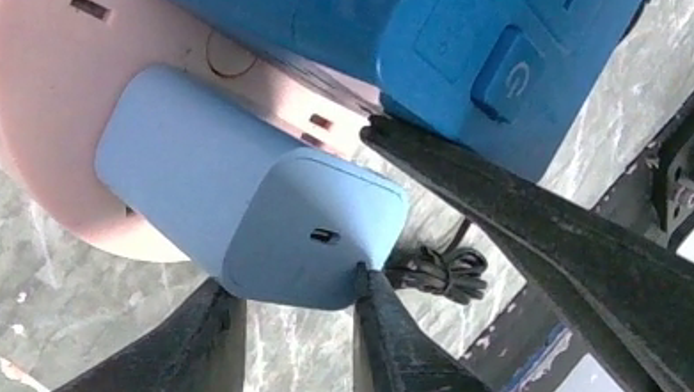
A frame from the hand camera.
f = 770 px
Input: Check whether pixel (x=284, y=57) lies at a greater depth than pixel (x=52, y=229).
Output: No.
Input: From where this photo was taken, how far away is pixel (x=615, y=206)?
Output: Roughly 16 inches from the viewpoint.
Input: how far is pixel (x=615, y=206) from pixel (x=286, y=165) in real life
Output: Around 13 inches.
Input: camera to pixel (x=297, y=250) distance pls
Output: The camera is 5 inches from pixel (x=297, y=250).
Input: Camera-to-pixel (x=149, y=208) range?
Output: Close to 5 inches.
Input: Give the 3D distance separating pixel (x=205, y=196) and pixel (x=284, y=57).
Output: About 1 inch apart.
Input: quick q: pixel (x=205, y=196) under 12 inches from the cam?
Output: Yes.
